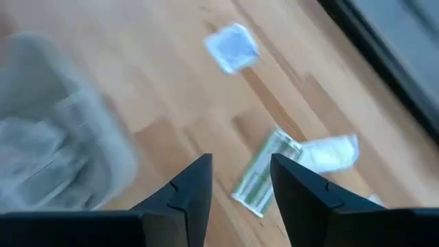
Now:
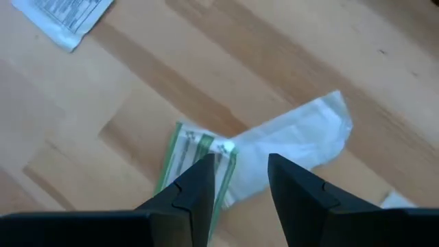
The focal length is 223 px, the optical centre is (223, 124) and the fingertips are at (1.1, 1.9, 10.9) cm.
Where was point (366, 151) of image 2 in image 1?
[362, 168]
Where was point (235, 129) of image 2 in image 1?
[301, 139]
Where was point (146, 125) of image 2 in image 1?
[257, 124]
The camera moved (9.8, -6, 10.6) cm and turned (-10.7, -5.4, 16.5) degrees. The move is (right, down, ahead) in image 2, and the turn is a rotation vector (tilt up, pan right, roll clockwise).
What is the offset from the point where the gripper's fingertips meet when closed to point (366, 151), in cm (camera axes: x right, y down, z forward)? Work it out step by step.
Match in image 1: (362, 168)
Lens distortion: small
Corrected for the turn = (362, 168) rotated by (10.7, 5.4, -16.5) degrees = (394, 81)
Disparity in y = 81 - 151 = -70 px
Pixels from centre = 81 - 124 = -43 px
Depth = (focal length * move down - pixels from centre * move ahead) / disparity = (223 * (-6) - (-43) * 10.6) / (-70) = (-1338 - (-455.8)) / (-70) = -882.2 / (-70) = 12.6 cm
Right of the camera = (x - centre x) * depth / focal length = (366 - 223) * 12.6 / 223 = 8.1 cm
Down from the camera = (y - centre y) * depth / focal length = (151 - 124) * 12.6 / 223 = 1.5 cm
From the fingertips = (right, down, depth) - fingertips = (8.1, 1.5, 12.6) - (1.1, 1.9, 10.9) = (7.0, -0.4, 1.7) cm
Between the fingers? no
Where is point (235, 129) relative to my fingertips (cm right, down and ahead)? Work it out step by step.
Match in image 1: (301, 139)
Lens distortion: small
Corrected for the turn = (301, 139) rotated by (10.7, 5.4, -16.5) degrees = (322, 70)
Disparity in x = 322 - 235 = 87 px
Pixels from centre = 322 - 223 = 99 px
Depth = (focal length * move right - pixels from centre * move ahead) / disparity = (223 * 9.8 - 99 * 10.6) / 87 = (2185.4 - 1049.4) / 87 = 1136 / 87 = 13.1 cm
Right of the camera = (x - centre x) * depth / focal length = (235 - 223) * 13.1 / 223 = 0.7 cm
Down from the camera = (y - centre y) * depth / focal length = (129 - 124) * 13.1 / 223 = 0.3 cm
From the fingertips = (right, down, depth) - fingertips = (0.7, 0.3, 13.1) - (1.1, 1.9, 10.9) = (-0.4, -1.6, 2.2) cm
Between the fingers? no
